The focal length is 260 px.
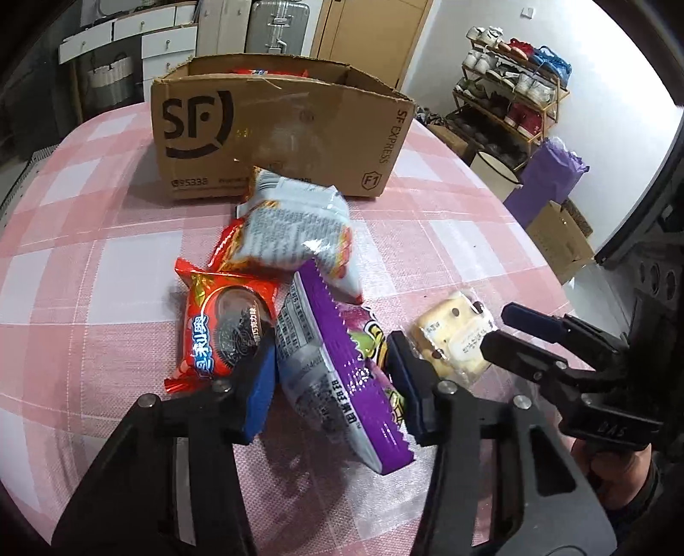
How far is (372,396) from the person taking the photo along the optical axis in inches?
3.06

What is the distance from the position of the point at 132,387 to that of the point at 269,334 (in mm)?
96

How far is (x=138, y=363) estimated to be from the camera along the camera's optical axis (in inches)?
4.53

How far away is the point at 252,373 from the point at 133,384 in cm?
9.6

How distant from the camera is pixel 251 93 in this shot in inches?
5.43

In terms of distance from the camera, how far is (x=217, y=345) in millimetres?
114

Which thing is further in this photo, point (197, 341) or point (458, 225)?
point (458, 225)

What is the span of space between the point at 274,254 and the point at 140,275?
0.341ft

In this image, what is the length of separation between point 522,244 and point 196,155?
380 millimetres

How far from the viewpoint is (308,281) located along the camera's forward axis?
0.10 metres

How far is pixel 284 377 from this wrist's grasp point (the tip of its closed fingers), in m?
0.04

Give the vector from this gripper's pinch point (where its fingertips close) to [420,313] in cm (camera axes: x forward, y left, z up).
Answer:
(5.5, -6.2, 0.2)

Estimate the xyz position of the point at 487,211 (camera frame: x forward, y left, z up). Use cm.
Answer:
(31.2, -20.7, 7.9)

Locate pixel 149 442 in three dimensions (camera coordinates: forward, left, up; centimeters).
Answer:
(4.6, 5.1, -4.8)

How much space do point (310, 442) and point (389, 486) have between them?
54mm

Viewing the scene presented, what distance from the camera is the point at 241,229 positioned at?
0.506 feet

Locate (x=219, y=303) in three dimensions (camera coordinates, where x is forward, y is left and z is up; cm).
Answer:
(12.7, 6.1, -1.8)

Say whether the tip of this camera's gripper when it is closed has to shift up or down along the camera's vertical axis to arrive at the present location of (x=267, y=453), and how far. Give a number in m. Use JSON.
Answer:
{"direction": "down", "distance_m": 0.061}

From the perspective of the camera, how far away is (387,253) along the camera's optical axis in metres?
0.21

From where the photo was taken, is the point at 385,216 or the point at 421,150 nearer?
the point at 385,216

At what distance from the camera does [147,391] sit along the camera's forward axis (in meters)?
0.11

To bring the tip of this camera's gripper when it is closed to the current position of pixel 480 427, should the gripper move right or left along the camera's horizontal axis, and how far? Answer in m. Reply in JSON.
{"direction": "right", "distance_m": 0.039}

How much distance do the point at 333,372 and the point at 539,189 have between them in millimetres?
1490

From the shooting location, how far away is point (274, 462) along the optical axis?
10.7cm

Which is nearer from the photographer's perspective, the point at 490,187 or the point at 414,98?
the point at 490,187

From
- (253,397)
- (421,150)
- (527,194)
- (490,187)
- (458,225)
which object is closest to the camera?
(253,397)

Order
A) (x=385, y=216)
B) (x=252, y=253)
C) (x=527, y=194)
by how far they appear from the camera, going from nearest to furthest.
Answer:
1. (x=252, y=253)
2. (x=385, y=216)
3. (x=527, y=194)
